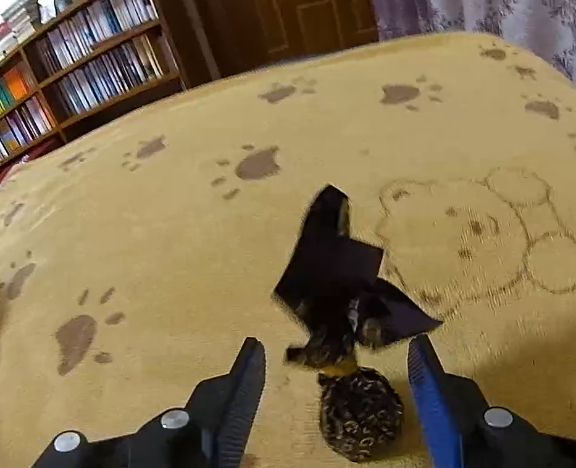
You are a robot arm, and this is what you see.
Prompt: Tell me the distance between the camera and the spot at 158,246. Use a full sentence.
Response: From where the picture was taken, the spot at 158,246 is about 0.249 m away.

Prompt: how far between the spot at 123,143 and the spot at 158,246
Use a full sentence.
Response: The direct distance between the spot at 123,143 and the spot at 158,246 works out to 0.248 m.

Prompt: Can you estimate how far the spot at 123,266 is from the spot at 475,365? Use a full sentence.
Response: The estimated distance from the spot at 123,266 to the spot at 475,365 is 0.222 m.

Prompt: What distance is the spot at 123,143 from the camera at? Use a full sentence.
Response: Looking through the camera, the spot at 123,143 is about 0.432 m away.

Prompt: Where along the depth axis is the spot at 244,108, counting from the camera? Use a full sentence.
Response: From where the picture was taken, the spot at 244,108 is about 0.382 m away.

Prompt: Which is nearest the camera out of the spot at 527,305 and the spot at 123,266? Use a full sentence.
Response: In the depth comparison of the spot at 527,305 and the spot at 123,266, the closer one is the spot at 527,305.

